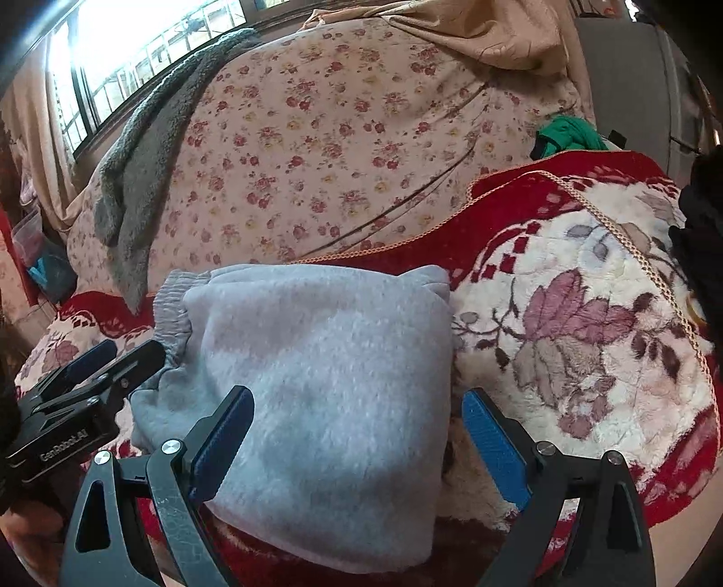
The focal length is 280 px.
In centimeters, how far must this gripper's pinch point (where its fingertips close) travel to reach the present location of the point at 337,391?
2.9

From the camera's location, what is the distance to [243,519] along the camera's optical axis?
9.4 cm

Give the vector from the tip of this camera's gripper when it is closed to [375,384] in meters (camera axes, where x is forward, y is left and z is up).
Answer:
(0.025, -0.009, -0.005)

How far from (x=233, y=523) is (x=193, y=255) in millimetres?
580

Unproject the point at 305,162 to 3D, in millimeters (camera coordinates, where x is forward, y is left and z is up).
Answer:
(472, 101, 284)

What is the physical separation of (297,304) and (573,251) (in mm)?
292

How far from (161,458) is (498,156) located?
1.909ft

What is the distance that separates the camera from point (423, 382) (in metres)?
0.158

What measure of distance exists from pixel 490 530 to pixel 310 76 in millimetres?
715

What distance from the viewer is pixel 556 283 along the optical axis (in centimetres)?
24.3

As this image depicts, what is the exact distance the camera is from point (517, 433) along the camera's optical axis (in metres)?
0.074

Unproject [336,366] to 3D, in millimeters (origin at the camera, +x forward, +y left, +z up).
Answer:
(163, 13, -33)

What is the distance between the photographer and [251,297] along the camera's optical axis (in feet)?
0.586

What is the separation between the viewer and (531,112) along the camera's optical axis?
0.373 meters

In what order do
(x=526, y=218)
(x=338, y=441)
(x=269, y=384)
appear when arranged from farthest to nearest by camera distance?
(x=526, y=218) > (x=269, y=384) > (x=338, y=441)

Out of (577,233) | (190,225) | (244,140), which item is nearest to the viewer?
(577,233)

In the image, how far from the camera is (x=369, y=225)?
18.79 inches

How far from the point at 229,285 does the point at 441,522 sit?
248mm

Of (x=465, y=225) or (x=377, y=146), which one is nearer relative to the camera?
(x=465, y=225)

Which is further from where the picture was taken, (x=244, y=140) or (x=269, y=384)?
(x=244, y=140)

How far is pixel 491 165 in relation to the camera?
0.419m

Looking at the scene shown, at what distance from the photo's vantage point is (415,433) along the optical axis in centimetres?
13.7

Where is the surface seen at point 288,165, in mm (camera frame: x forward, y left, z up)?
(475, 134, 282)

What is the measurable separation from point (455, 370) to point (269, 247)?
40.5 cm

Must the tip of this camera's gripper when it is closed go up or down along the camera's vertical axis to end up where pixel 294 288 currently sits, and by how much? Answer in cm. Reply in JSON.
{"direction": "up", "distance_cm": 5.1}

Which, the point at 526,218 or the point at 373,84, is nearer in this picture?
the point at 526,218

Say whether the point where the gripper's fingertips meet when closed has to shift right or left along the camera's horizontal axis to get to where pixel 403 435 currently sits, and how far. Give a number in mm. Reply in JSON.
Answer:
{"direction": "right", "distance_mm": 23}
